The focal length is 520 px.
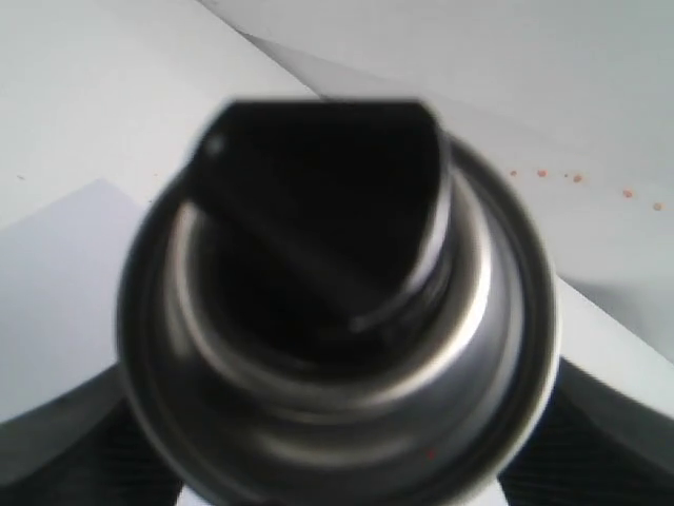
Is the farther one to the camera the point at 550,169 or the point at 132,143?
the point at 550,169

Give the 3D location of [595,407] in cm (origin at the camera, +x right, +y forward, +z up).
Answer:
(4.0, 8.0, -2.7)

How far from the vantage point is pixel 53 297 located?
31.8cm

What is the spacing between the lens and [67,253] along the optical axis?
0.338 m

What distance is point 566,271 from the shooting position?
0.514 meters

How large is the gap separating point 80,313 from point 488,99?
0.352 metres

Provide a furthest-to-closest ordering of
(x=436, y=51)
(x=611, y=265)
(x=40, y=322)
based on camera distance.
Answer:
1. (x=611, y=265)
2. (x=436, y=51)
3. (x=40, y=322)

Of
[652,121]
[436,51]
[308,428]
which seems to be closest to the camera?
[308,428]

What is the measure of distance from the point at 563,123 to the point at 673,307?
0.205 metres

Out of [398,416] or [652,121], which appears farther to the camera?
[652,121]

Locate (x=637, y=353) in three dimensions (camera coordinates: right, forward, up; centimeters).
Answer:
(28.4, 49.5, -11.4)

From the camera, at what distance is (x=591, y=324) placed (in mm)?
496

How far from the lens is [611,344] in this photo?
19.27 inches

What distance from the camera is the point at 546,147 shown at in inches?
17.50

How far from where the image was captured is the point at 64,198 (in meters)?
0.361

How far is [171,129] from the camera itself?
0.437 meters

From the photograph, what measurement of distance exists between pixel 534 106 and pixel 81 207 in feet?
1.165

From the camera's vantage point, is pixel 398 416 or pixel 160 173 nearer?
pixel 398 416

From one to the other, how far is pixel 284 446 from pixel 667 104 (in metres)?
0.399

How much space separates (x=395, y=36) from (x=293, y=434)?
433 millimetres

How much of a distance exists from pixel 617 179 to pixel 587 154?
32 mm

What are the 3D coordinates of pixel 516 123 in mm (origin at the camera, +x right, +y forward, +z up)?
(154, 445, 93)

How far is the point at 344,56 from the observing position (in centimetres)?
49.6
